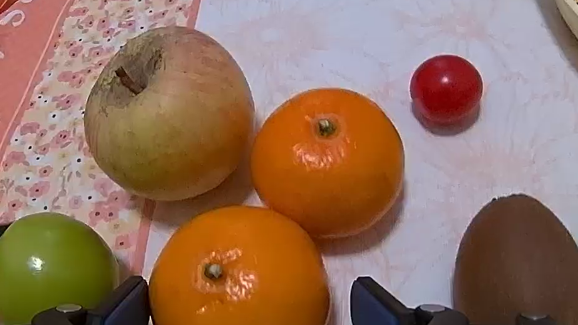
1. If this photo were cropped to just its right half, would most of the apple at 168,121 survive the crop?
no
2. Where should a robot be, left or right of the tomato at 446,84, to push it away from the side edge of the picture it's nearest?
right
3. If held right in front of the wrist camera, which would block less of the view, the tomato at 446,84 or the apple?
the tomato
4. Would the tomato at 446,84 overhang the gripper more than the apple does?
no
5. If the camera swivels sideways, in which direction, left or right, is the tomato at 446,84 lost before it is ever centred?
left
6. If the robot grabbed at the view's centre and missed the apple, which way should the next attempt move, right or left?
left
